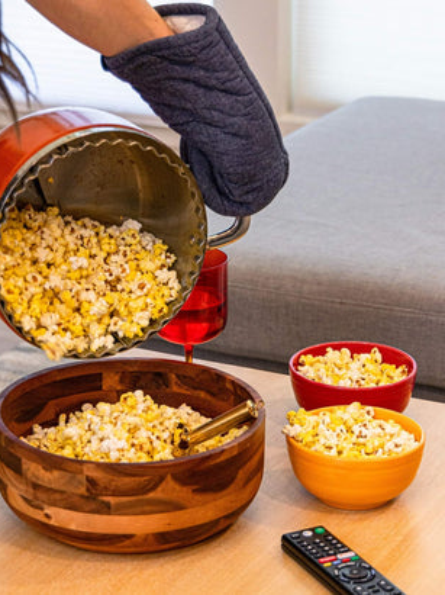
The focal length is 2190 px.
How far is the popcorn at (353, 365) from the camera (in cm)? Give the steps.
Edges: (297, 367), (407, 367)
Real size ~ 12.6 cm
Apparent size = 407 - 297 = 110 px
Distance from the camera = focal length * real size / apparent size = 2190 * 12.6 / 110 = 250.9 cm
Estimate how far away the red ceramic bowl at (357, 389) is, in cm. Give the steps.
Edges: (289, 374), (415, 378)
Real size ~ 14.2 cm
Apparent size = sqrt((415 - 289)**2 + (378 - 374)**2) = 126 px
Distance from the camera = focal length * real size / apparent size = 2190 * 14.2 / 126 = 246.8 cm
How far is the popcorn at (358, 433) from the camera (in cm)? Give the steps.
Edges: (282, 432), (412, 432)
Real size ~ 13.9 cm
Apparent size = 412 - 282 = 130 px
Distance from the camera = focal length * real size / apparent size = 2190 * 13.9 / 130 = 234.2 cm
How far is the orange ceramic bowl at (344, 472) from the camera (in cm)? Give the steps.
Edges: (285, 441), (426, 441)
Real size ~ 14.8 cm
Apparent size = 426 - 285 = 141 px
Distance from the camera = focal length * real size / apparent size = 2190 * 14.8 / 141 = 229.9 cm
